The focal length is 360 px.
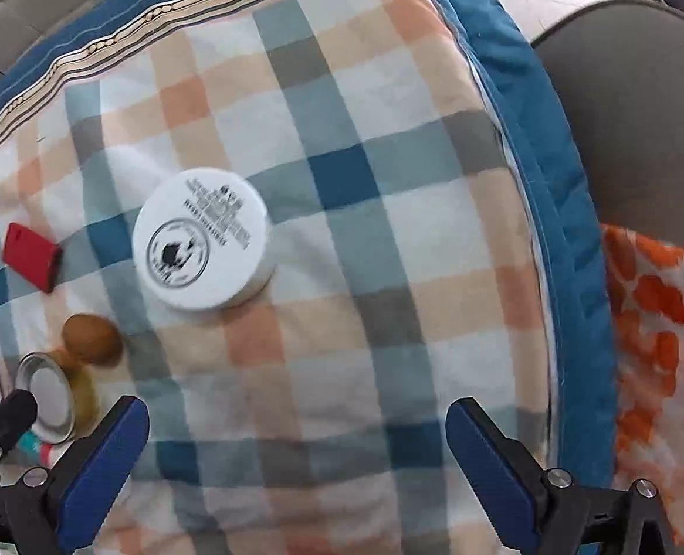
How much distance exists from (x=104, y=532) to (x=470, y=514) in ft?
0.863

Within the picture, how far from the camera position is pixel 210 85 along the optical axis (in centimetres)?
17.5

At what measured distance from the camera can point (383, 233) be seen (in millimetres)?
169

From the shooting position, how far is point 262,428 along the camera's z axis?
176mm

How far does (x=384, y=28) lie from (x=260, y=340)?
0.578 feet

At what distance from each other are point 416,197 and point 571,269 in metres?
0.087

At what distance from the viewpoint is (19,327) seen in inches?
7.48

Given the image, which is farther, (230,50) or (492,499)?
(230,50)

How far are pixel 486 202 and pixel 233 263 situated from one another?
0.383 feet

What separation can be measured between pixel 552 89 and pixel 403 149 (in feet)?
0.368

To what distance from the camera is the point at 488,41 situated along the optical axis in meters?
0.167

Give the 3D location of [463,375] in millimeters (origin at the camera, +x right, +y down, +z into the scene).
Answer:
(60, 46, 164)

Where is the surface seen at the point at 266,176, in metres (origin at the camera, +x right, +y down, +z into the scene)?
(-0.037, -0.052, 0.175)

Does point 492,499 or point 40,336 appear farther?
point 40,336

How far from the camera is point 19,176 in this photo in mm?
185

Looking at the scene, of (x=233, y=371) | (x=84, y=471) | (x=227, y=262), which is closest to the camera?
(x=84, y=471)

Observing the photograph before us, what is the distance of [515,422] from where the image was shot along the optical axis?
15.9cm

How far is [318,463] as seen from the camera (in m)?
0.173

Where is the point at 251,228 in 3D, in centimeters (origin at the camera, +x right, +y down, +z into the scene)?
(-3.8, -2.1, 15.0)

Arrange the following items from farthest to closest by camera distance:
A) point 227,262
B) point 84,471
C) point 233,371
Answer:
point 233,371 → point 227,262 → point 84,471

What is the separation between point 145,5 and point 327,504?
13.69 inches

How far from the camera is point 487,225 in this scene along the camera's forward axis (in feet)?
0.513
